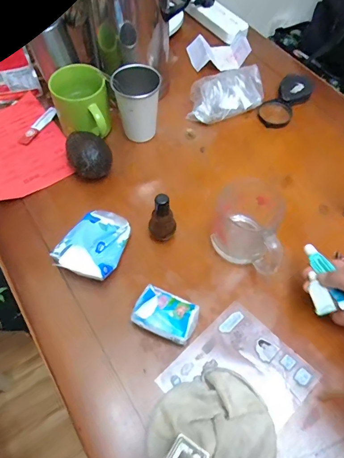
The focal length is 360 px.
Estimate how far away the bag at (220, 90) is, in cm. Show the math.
Edges: (186, 117), (264, 95)
True size: about 14.8 cm
Size in pixels = sqrt((264 - 186)^2 + (117 - 95)^2) = 81 px
Depth = focal length * true size / size in pixels = 360 * 14.8 / 81 = 65.8 cm
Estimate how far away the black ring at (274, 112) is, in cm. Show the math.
Edges: (257, 114), (292, 114)
True size: about 6.7 cm
Size in pixels = 292 - 257 = 35 px
Depth = focal length * true size / size in pixels = 360 * 6.7 / 35 = 68.9 cm
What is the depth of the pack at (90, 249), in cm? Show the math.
Edges: (106, 211), (79, 275)
True size: about 10.1 cm
Size in pixels = sqrt((106 - 79)^2 + (275 - 211)^2) = 69 px
Depth = focal length * true size / size in pixels = 360 * 10.1 / 69 = 52.7 cm
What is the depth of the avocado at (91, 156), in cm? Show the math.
Edges: (88, 132), (88, 181)
True size: about 7.9 cm
Size in pixels = 181 - 132 = 49 px
Depth = focal length * true size / size in pixels = 360 * 7.9 / 49 = 58.0 cm
